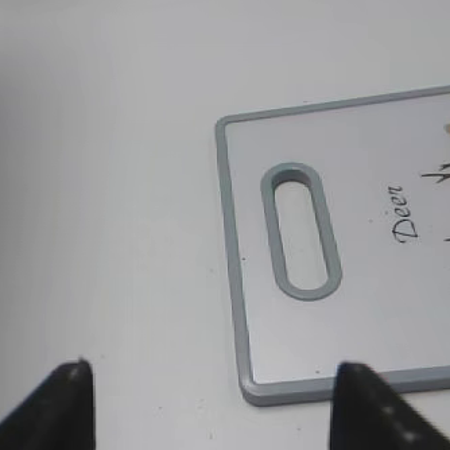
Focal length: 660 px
how far left or right do the fingers have to go to be in line with the board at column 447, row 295
In centimeters, please.
=> right by 13.5 cm
Tell me how much farther the gripper must advance to line up with the board. In centimeters, please.
=> about 23.6 cm
